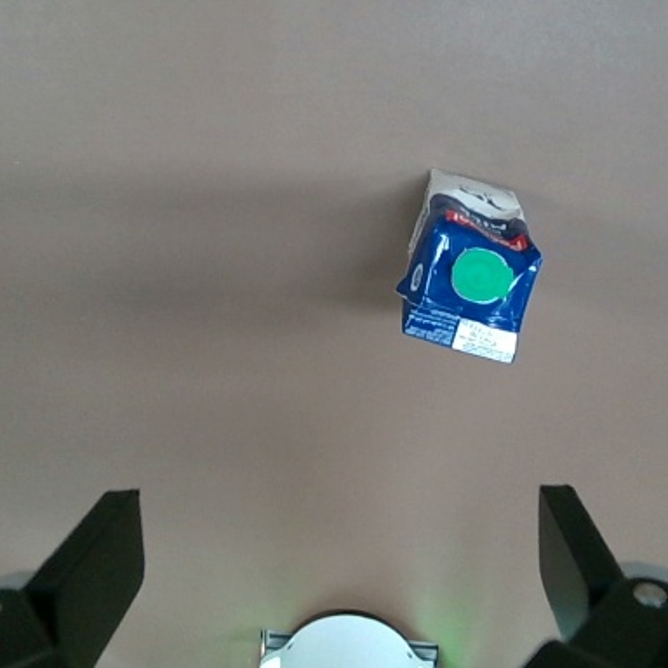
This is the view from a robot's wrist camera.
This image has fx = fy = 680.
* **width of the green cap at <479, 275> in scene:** 3.7 cm
